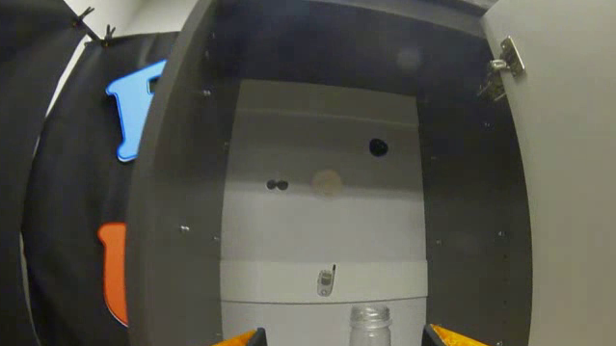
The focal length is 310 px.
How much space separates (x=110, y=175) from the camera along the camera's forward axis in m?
0.673

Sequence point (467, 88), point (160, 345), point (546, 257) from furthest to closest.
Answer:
point (467, 88) > point (546, 257) > point (160, 345)

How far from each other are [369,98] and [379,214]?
243mm

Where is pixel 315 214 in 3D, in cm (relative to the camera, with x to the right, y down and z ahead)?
(1.1, 7.3, 47.8)

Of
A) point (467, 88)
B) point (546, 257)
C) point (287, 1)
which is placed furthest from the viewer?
point (467, 88)

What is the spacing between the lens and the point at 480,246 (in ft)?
1.076

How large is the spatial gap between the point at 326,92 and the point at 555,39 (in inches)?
15.63

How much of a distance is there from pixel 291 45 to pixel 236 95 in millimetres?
147

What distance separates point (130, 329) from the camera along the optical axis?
0.160m

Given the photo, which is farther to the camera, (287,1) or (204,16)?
(287,1)

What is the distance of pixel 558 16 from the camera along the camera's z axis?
19.5 centimetres

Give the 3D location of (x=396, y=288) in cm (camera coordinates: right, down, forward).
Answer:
(14.0, 21.3, 45.2)

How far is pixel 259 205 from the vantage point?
47.4cm

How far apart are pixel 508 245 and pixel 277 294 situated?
1.100 feet

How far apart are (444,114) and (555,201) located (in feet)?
0.874

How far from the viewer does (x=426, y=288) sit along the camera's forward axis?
455 mm

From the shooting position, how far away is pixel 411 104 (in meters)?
0.556

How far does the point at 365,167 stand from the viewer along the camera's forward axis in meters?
0.510

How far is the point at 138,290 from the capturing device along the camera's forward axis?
0.569 feet

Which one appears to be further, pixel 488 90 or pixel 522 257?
pixel 488 90

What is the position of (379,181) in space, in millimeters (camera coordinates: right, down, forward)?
(119, 16, 504)

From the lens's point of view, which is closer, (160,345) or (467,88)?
(160,345)

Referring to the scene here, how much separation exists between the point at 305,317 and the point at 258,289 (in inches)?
3.44
